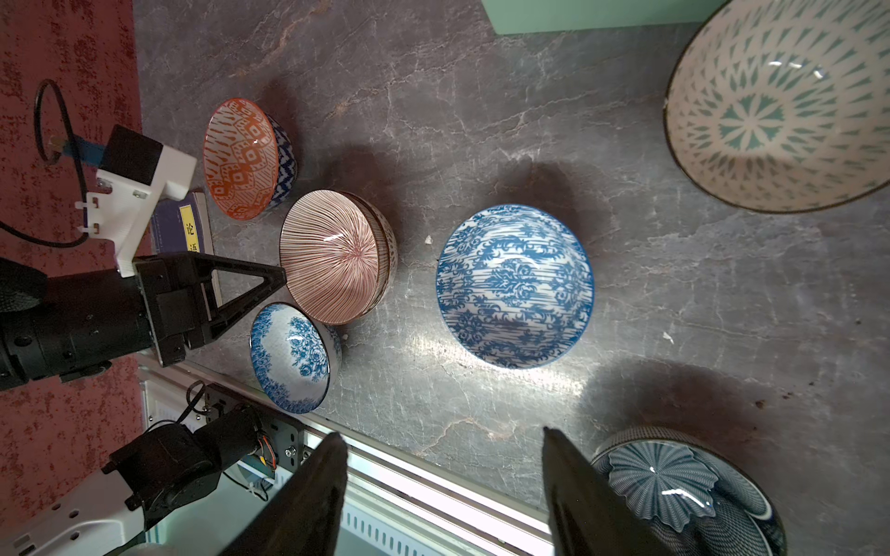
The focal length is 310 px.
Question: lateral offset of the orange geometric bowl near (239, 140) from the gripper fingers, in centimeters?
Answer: It's 23.8 centimeters to the left.

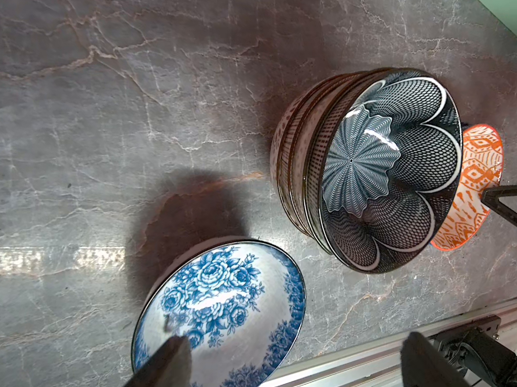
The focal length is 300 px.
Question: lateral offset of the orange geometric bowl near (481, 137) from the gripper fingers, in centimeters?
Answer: It's 17.8 centimeters to the right.

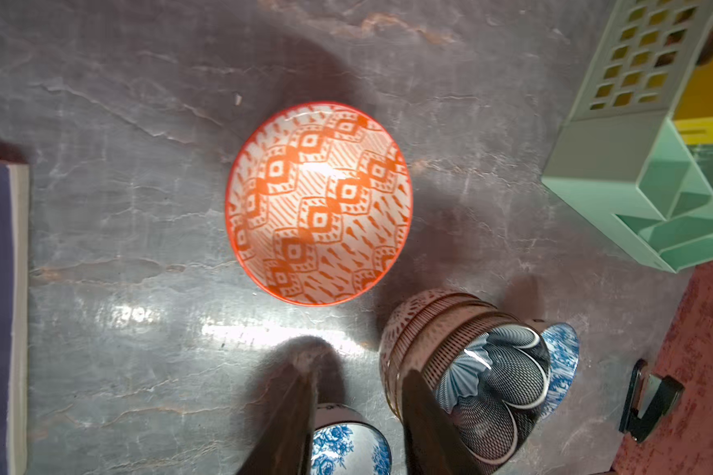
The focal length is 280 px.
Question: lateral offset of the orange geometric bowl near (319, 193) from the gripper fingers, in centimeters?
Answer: It's 3.0 centimeters to the left.

